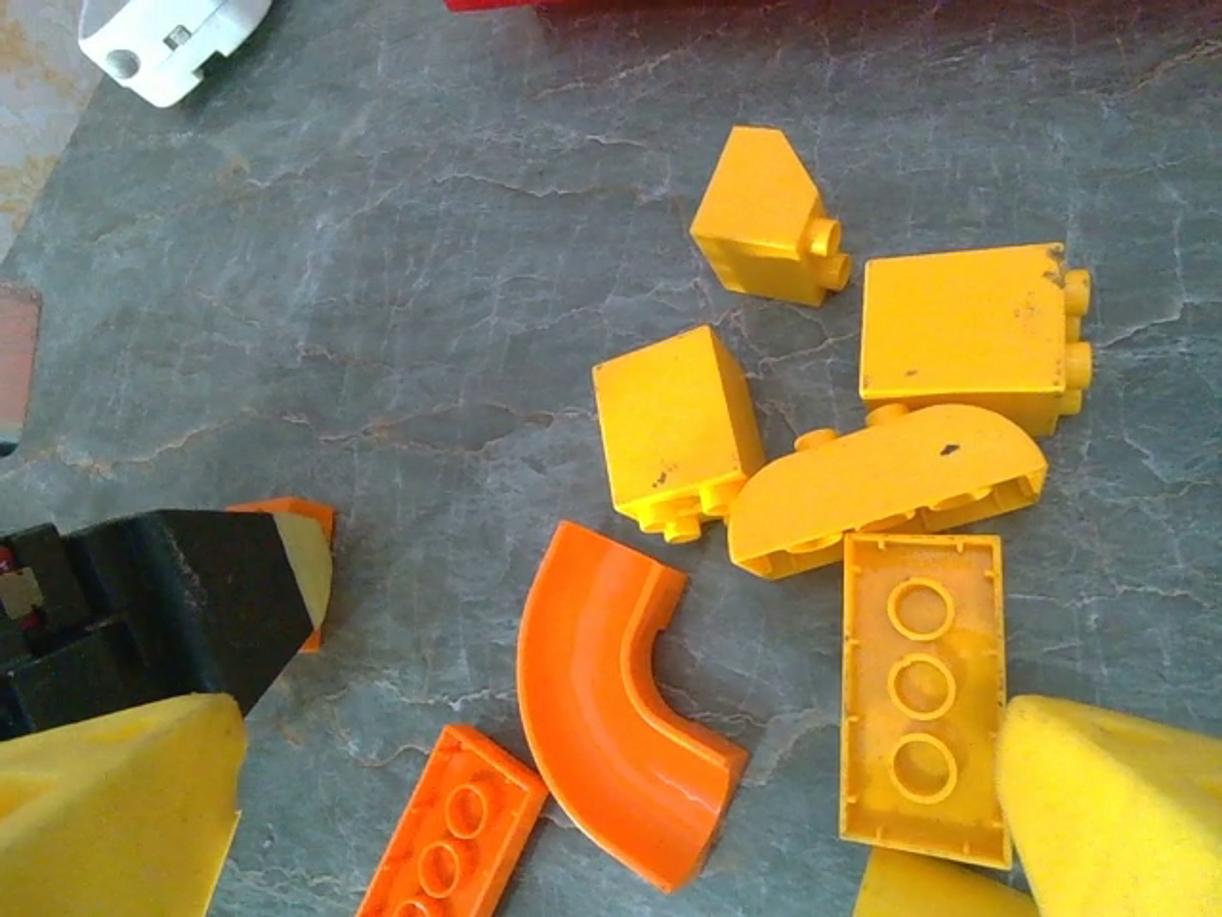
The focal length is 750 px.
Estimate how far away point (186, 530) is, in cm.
18.3
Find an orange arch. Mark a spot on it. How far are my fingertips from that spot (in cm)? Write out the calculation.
Where the fingertips would meet: at (621, 733), depth ≈ 9.3 cm
Orange arch: at (611, 734), depth ≈ 17.7 cm
Forward = object depth - fingertip depth = 17.7 - 9.3 = 8.4 cm
Right of the fingertips ≈ -0.2 cm
Down from the fingertips ≈ 3.2 cm
Straight-line distance = sqrt(forward^2 + right^2 + down^2) = sqrt(8.4^2 + (-0.2)^2 + 3.2^2) = 9.0 cm
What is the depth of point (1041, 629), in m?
0.158
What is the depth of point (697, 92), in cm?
24.0
